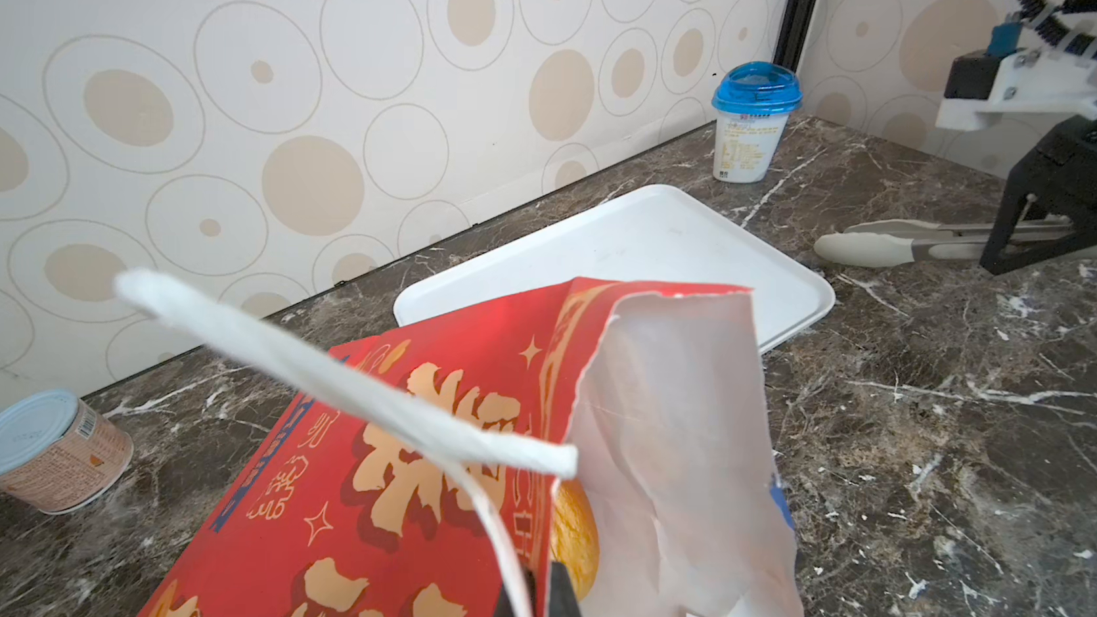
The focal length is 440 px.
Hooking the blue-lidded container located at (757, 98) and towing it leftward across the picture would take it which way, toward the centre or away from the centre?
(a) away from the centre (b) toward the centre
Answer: (b) toward the centre
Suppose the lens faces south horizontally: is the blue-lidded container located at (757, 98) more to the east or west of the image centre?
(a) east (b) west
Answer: (b) west
